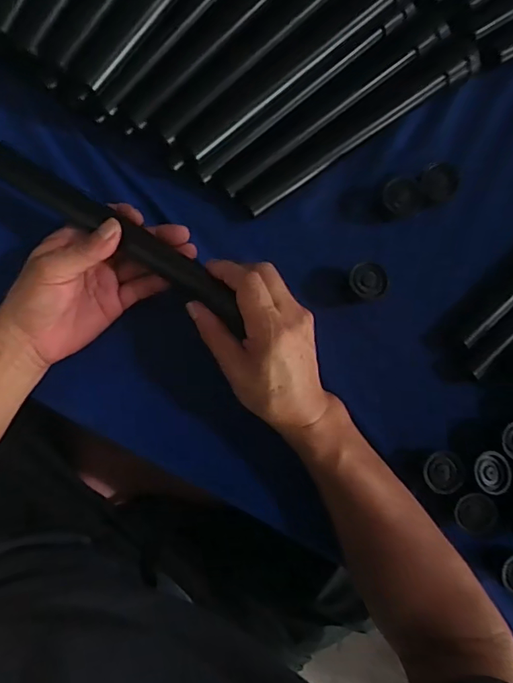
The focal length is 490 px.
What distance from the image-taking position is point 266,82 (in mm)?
412

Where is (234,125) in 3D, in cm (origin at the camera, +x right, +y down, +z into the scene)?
(-1.9, -18.0, 41.1)

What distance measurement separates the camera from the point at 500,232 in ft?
1.47

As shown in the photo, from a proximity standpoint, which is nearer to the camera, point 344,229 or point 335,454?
point 335,454

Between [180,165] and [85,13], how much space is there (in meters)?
0.13

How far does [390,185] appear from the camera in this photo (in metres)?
0.43

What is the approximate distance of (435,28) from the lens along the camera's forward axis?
44.7 centimetres

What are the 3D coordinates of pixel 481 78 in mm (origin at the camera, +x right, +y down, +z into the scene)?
(207, -243, 469)

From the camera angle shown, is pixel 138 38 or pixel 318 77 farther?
pixel 318 77

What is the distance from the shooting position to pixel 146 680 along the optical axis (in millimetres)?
279

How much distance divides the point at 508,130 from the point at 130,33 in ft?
1.11

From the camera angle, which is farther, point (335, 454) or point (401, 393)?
point (401, 393)

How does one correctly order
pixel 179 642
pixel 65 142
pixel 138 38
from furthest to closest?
pixel 65 142, pixel 138 38, pixel 179 642

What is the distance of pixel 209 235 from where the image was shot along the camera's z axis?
0.45 m

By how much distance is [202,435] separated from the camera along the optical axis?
17.28 inches

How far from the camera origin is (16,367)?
1.234 ft

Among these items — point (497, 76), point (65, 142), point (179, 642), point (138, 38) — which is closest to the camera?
point (179, 642)

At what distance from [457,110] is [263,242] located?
0.22 m

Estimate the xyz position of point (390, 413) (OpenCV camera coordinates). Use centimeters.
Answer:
(12.0, 6.5, 44.9)

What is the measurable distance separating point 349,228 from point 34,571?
41.8 centimetres

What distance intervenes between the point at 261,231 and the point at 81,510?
333mm

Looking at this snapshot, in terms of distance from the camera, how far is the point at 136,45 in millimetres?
384

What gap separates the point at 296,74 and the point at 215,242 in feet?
0.50
